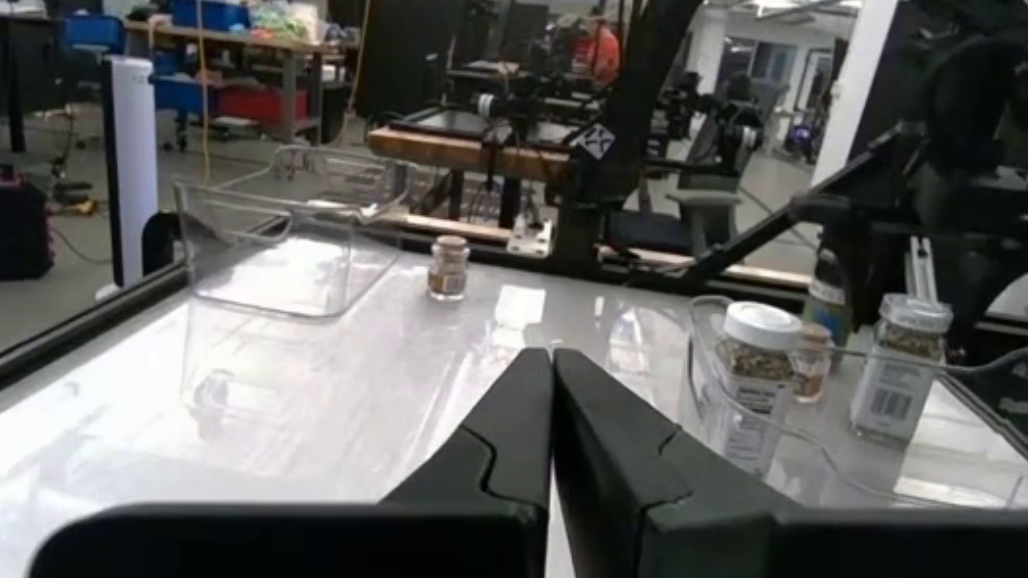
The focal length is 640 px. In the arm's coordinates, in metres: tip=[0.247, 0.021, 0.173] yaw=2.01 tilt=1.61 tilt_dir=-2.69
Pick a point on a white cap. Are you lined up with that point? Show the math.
White cap: at (760, 326)
Going straight down, the gripper lands: below the picture
Error right in the picture ≈ 0.142 m
Error up in the picture ≈ 0.226 m
Picture right, in the arm's axes = (cos(yaw), sin(yaw)) = (cos(2.01), sin(2.01)) = (-0.425, 0.905)
Picture up, in the arm's axes = (-sin(yaw), cos(yaw)) = (-0.905, -0.425)
Move = error right × picture right + error up × picture up = 0.142 × (-0.425, 0.905) + 0.226 × (-0.905, -0.425) = (-0.265, 0.032) m
New position = tip + move = (0.247, 0.021) + (-0.265, 0.032) = (-0.018, 0.053) m
Length of the move = √((-0.265)² + 0.032²) = 0.267 m
Lined up (within 0.02 m)? 0.267 ≥ 0.02, so no
